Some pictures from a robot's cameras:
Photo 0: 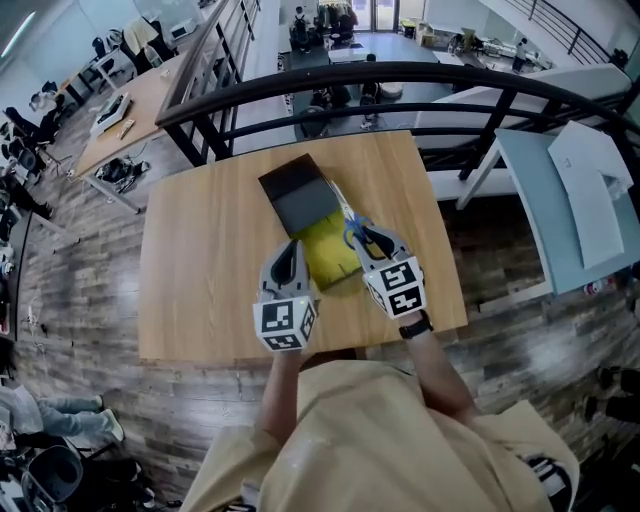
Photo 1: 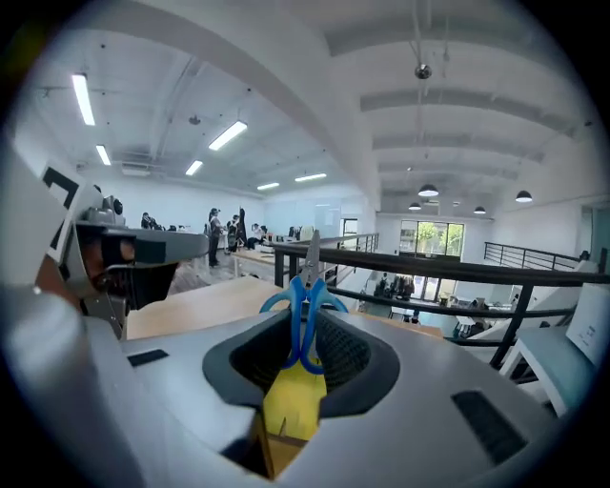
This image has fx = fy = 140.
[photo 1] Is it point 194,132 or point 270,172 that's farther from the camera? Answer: Looks like point 270,172.
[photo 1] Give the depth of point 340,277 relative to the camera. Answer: Approximately 2.38 meters.
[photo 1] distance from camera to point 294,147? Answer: Depth: 4.27 meters.
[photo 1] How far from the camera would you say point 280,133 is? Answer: It's about 3.53 meters away.
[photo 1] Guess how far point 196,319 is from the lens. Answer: I'd say 0.44 meters.
